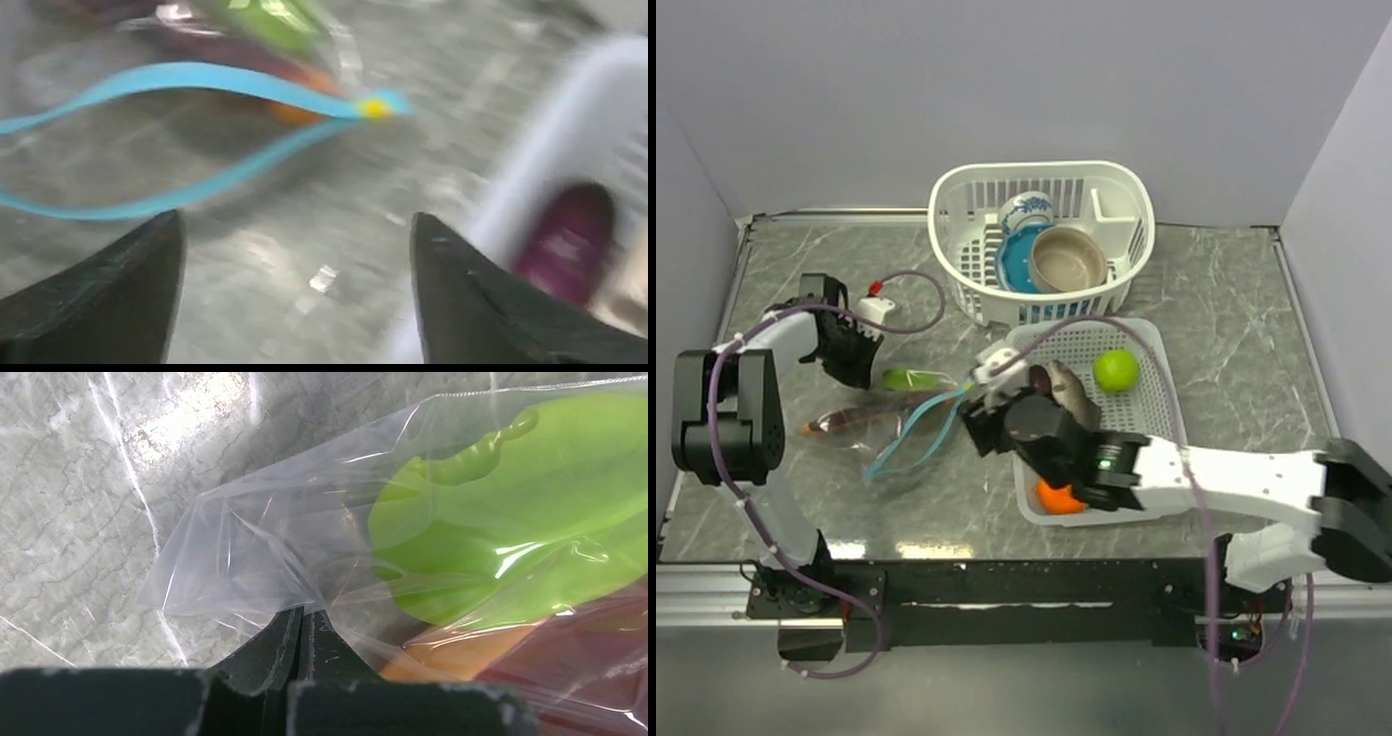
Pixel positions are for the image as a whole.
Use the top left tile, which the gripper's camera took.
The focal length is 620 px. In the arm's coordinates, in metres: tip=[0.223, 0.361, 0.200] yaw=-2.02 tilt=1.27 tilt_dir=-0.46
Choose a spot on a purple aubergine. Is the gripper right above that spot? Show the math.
Purple aubergine: pixel (573, 242)
Spot straight below the gripper: (297, 327)
Gap right in the picture ~ 0.137 m
Gap up in the picture ~ 0.037 m
Picture right, in the arm's axes = (cos(yaw), sin(yaw)) = (cos(-2.02), sin(-2.02)) = (-0.434, -0.901)
Picture up, in the arm's axes = (-sin(yaw), cos(yaw)) = (0.901, -0.434)
Move = gap right * picture right + gap up * picture up = 0.137 * (-0.434, -0.901) + 0.037 * (0.901, -0.434) = (-0.026, -0.139) m
New position = tip + move = (0.223, 0.361) + (-0.026, -0.139) = (0.197, 0.222) m
Distance to move = sqrt((-0.026)**2 + (-0.139)**2) = 0.141 m
Lined up (within 0.02 m)? 0.141 >= 0.02, so no
